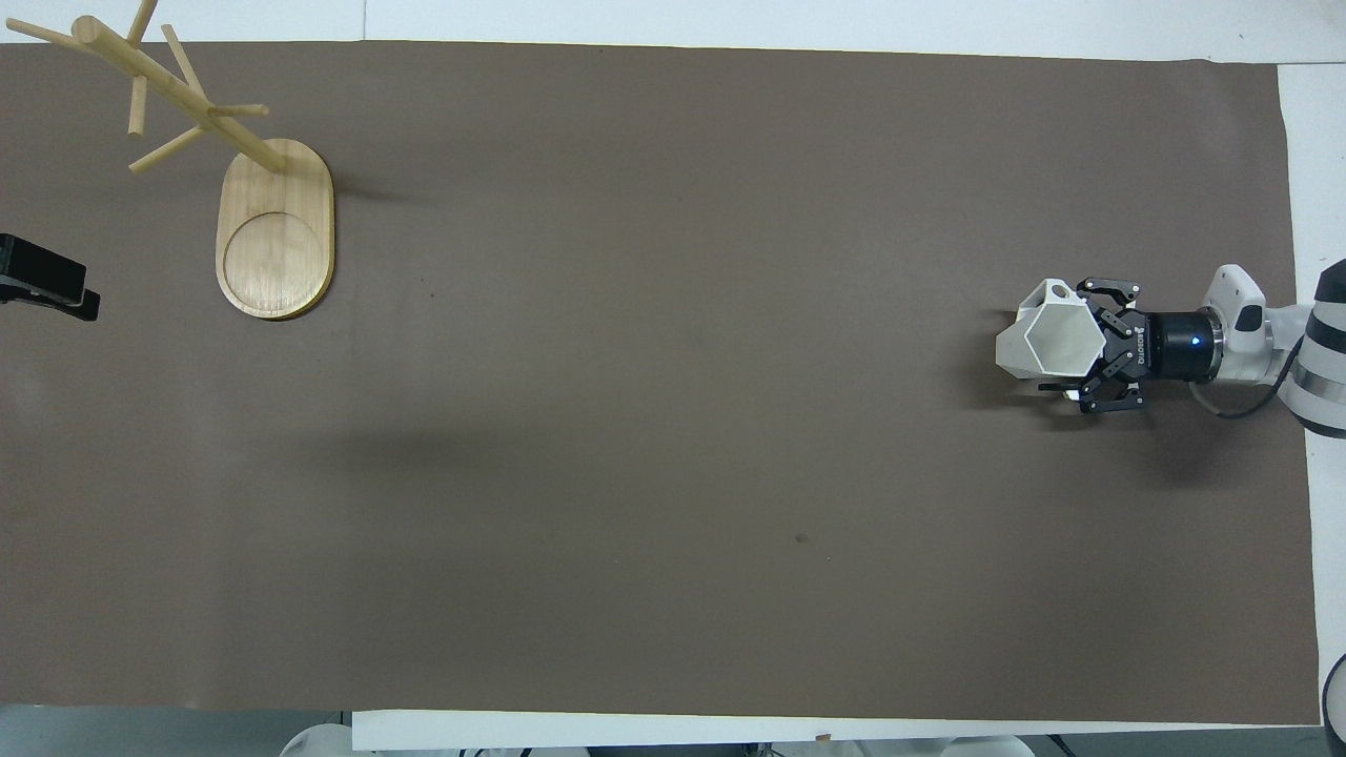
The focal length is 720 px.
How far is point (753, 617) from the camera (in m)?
0.834
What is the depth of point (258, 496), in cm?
83.7
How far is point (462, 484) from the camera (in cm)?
84.2
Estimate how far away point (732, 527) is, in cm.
83.8
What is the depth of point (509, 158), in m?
0.877
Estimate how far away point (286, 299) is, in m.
0.844
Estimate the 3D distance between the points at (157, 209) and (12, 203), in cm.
18.0
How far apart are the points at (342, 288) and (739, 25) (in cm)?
58.2
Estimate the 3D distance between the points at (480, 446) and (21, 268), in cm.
45.8
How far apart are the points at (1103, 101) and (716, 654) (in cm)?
81.9
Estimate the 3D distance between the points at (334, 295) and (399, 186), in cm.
15.3
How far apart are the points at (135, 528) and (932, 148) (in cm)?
105.2
